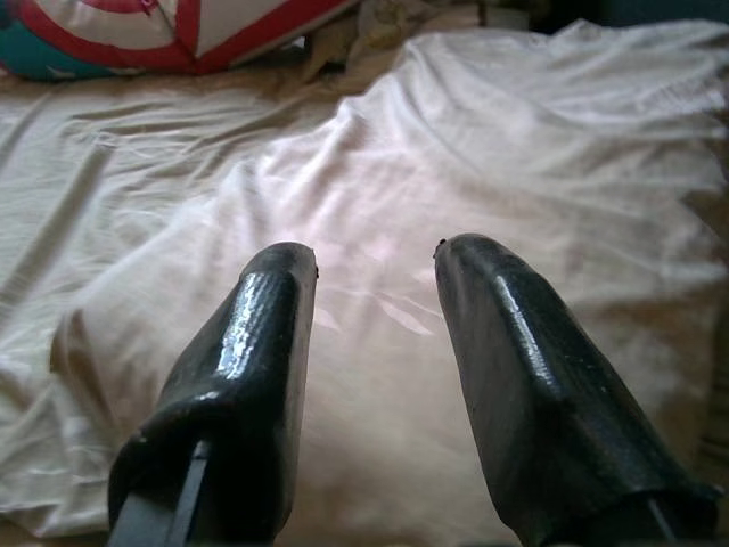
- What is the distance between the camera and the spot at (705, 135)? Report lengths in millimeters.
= 303
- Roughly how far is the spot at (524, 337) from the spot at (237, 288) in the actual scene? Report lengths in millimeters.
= 44
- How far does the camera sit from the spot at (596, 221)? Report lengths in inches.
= 9.4
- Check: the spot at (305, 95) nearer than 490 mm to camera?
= no
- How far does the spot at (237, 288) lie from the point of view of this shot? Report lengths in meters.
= 0.074
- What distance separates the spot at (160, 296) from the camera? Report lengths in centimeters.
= 27.3
